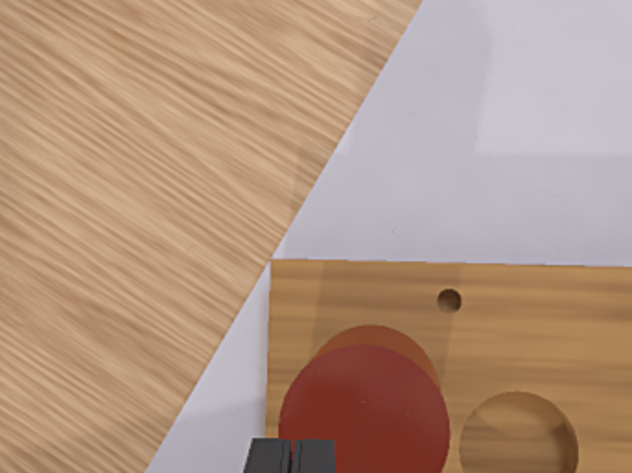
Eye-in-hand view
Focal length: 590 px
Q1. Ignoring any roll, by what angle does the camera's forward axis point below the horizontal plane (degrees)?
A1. about 82°

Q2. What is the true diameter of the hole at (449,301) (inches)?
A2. about 0.3 inches

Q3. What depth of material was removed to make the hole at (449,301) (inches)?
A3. about 0.3 inches

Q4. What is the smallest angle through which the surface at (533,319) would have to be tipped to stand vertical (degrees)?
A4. about 90°

